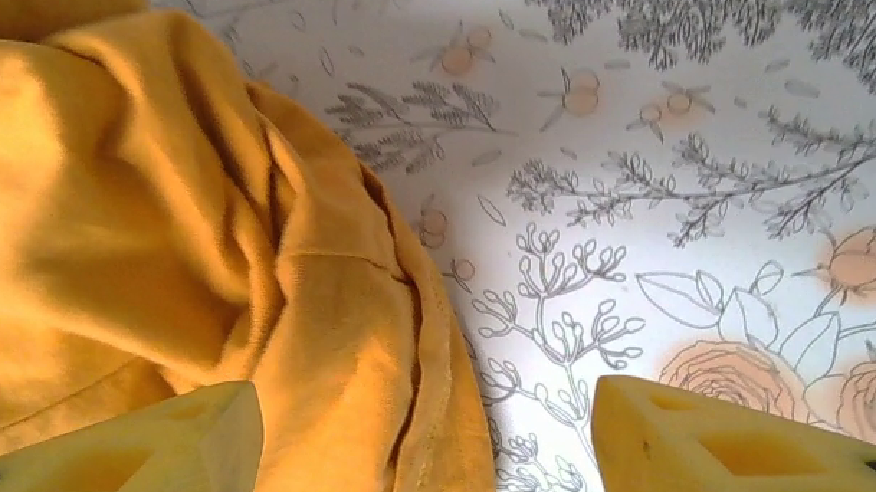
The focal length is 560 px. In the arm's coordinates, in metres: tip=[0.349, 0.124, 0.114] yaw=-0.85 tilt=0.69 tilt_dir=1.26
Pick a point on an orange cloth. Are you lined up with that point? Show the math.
Orange cloth: pixel (167, 233)
Where the gripper would land if lowered straight down: (544, 336)
Gap right in the picture ~ -0.069 m
Gap up in the picture ~ 0.032 m
Picture right, in the arm's axes = (cos(yaw), sin(yaw)) = (cos(-0.85), sin(-0.85)) = (0.660, -0.751)
Picture up, in the arm's axes = (-sin(yaw), cos(yaw)) = (0.751, 0.660)
Move = gap right * picture right + gap up * picture up = -0.069 * (0.660, -0.751) + 0.032 * (0.751, 0.660) = (-0.022, 0.073) m
New position = tip + move = (0.349, 0.124) + (-0.022, 0.073) = (0.327, 0.197) m
Length of the move = sqrt((-0.022)**2 + 0.073**2) = 0.076 m
Lined up (within 0.02 m)? 0.076 >= 0.02, so no
